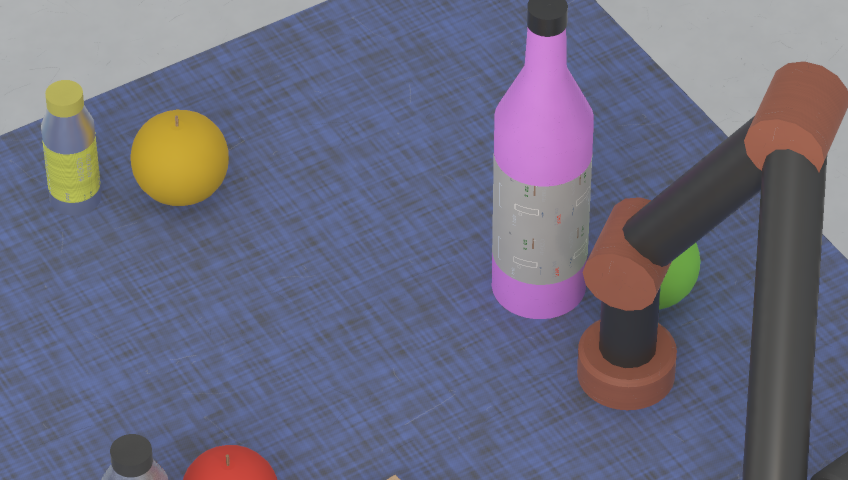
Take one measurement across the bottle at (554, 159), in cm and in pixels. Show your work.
Physical size: about 7.4 cm
Opposite edges: (494, 158), (591, 160)
Size in pixels = sqrt((591 - 494)^2 + (160 - 158)^2) = 97 px
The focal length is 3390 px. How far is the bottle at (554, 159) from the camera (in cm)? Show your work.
Distance from the camera = focal length * physical size / size in pixels = 3390 * 7.4 / 97 = 258.6 cm
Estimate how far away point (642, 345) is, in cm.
259.6
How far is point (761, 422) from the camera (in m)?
2.356
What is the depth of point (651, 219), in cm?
249.6
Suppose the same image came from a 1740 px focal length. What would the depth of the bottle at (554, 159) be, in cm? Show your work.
Distance from the camera = focal length * physical size / size in pixels = 1740 * 7.4 / 97 = 132.7 cm
